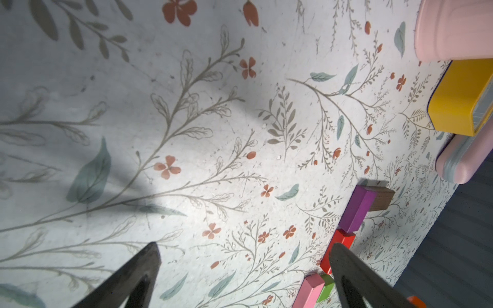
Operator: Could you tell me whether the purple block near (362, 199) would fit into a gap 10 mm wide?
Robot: No.
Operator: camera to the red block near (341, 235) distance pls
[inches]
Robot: Roughly 9.1 in.
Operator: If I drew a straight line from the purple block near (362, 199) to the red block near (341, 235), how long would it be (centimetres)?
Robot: Roughly 5.4 cm.
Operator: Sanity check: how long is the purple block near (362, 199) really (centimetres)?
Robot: Roughly 5.8 cm.
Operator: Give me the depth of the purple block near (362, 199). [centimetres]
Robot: Roughly 21.5 cm.
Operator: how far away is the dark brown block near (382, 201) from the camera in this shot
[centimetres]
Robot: Roughly 24.4 cm.
